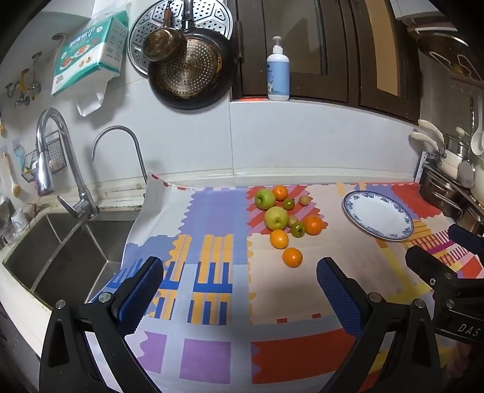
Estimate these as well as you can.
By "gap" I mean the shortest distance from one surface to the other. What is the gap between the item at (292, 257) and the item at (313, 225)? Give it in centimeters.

7.5 centimetres.

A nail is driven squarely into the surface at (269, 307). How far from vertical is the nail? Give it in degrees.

0°.

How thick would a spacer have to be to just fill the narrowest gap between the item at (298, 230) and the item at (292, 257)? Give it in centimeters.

5.7 centimetres.

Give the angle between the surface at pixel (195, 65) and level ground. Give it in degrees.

86°.

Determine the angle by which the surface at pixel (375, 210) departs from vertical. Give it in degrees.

88°.

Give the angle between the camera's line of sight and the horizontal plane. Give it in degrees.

30°.

